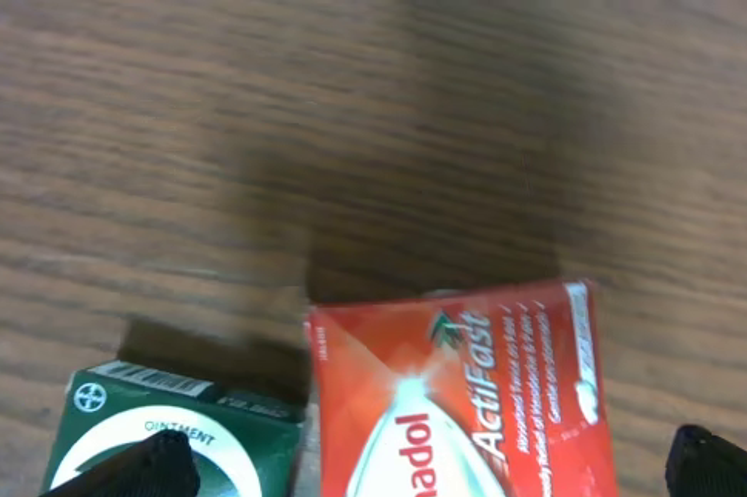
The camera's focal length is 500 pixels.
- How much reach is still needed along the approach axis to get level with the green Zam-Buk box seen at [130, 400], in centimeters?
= 3.6
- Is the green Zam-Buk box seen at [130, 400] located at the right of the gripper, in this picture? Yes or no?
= no
